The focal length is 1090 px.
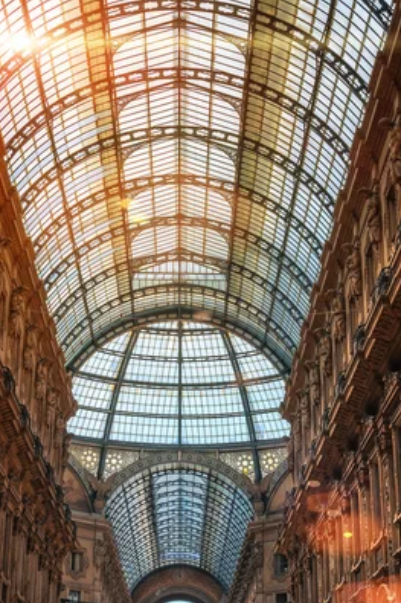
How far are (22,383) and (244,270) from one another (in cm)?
2648

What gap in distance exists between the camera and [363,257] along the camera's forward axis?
3561 centimetres

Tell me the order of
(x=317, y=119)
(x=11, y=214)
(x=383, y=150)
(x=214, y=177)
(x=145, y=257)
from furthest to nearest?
(x=145, y=257) > (x=214, y=177) > (x=317, y=119) > (x=11, y=214) > (x=383, y=150)

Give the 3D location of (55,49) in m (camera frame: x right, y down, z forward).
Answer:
(-5.73, -9.96, 43.00)

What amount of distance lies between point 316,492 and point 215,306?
105 feet

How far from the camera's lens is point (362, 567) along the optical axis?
3524 cm

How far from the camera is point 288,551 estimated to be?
5665 cm

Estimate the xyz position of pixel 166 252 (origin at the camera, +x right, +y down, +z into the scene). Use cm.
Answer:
(-220, -320, 7143)

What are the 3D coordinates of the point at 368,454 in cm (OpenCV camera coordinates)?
(540, 490, 3534)

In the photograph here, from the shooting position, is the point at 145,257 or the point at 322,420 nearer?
the point at 322,420

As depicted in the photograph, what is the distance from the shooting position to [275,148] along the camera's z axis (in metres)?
52.0

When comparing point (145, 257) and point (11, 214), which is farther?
point (145, 257)

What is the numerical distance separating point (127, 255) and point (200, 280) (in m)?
7.44

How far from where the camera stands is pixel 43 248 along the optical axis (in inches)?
2274

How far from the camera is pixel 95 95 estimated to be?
4835cm

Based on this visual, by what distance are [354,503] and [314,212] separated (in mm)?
19402

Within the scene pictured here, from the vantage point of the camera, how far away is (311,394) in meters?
49.0

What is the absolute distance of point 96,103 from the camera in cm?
4926

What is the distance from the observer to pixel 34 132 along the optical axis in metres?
47.5

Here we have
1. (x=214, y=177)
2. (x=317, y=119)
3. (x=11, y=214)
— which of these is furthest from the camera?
(x=214, y=177)

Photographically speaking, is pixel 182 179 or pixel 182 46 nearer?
pixel 182 46

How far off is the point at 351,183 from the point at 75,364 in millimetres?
42236

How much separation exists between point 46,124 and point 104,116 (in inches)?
153
